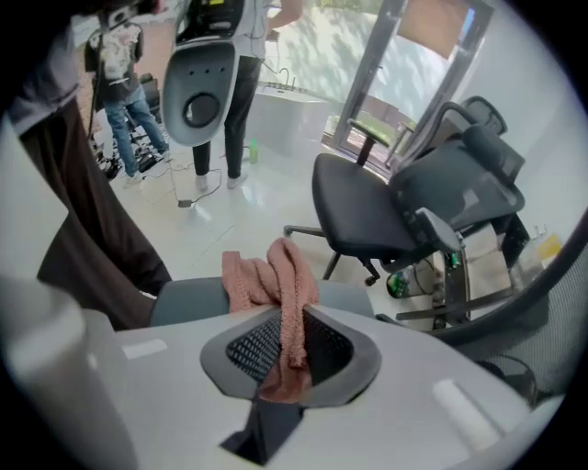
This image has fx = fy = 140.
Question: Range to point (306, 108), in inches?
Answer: 40 inches

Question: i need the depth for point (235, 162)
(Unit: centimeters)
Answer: 88 centimeters

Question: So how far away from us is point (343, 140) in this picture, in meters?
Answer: 1.63 meters

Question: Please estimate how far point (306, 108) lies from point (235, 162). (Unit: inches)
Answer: 33 inches

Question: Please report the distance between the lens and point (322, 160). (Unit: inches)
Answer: 22 inches

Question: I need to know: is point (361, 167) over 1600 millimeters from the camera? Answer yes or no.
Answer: no

